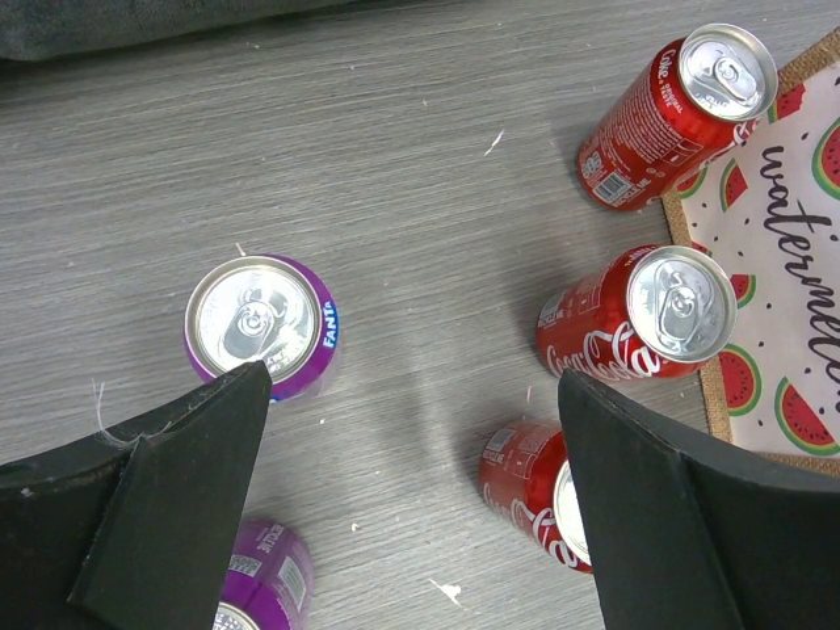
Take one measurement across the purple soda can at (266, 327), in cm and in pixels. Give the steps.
True span: about 6.1 cm
Opposite edges: (184, 327), (337, 327)
Span in pixels = 337 - 184 = 153 px
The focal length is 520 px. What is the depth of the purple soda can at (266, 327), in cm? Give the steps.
Distance from the camera = focal length * true span / span in pixels = 520 * 6.1 / 153 = 20.7 cm
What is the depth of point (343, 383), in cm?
31.7
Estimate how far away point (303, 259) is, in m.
0.33
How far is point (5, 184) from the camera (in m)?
0.31
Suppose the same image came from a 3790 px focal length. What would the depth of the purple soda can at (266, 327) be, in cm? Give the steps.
Distance from the camera = focal length * true span / span in pixels = 3790 * 6.1 / 153 = 151.1 cm
